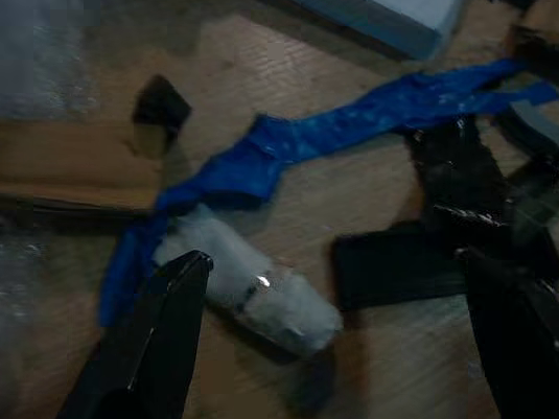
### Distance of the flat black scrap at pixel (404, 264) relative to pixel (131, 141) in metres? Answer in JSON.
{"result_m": 0.109}

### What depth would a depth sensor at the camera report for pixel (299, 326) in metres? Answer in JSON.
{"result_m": 0.130}

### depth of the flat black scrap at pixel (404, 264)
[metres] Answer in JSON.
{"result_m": 0.154}

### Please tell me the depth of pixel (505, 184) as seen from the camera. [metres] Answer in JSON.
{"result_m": 0.159}

